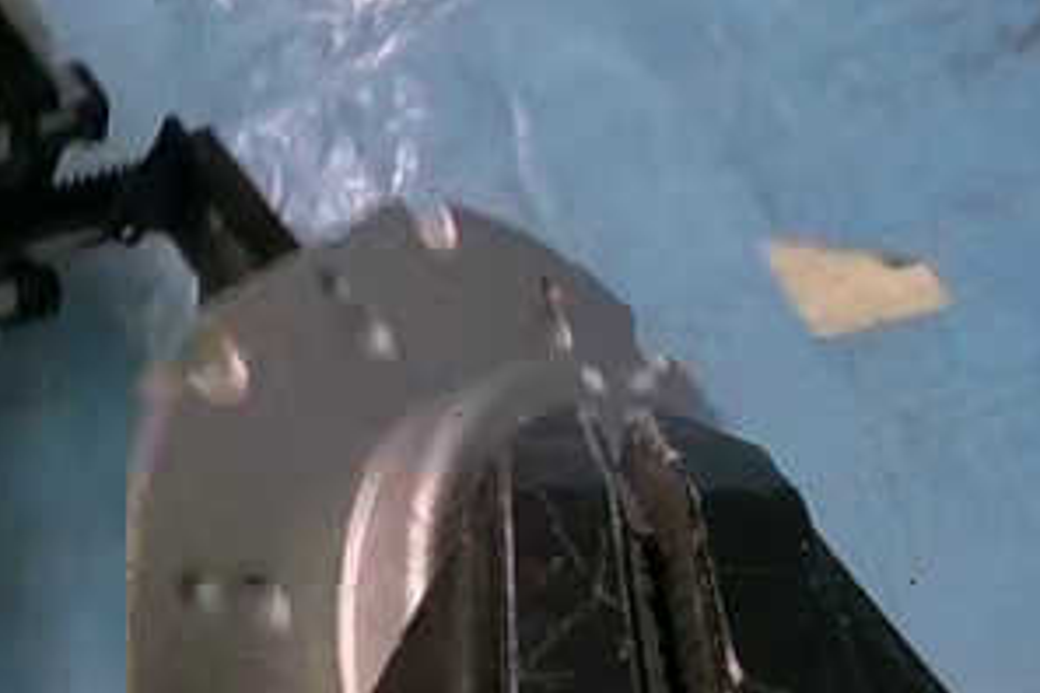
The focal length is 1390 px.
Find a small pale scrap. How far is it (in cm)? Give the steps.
Position in the image: (849, 288)
Edge pixels: (786, 288), (947, 288)
Size in pixels = 947 − 786 = 161 px
True size ≈ 2.8 cm
Depth = focal length × true size ÷ size in pixels = 1390 × 2.8 ÷ 161 = 24.2 cm
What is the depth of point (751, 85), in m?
0.291
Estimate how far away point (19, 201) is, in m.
0.234
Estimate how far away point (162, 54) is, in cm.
34.8
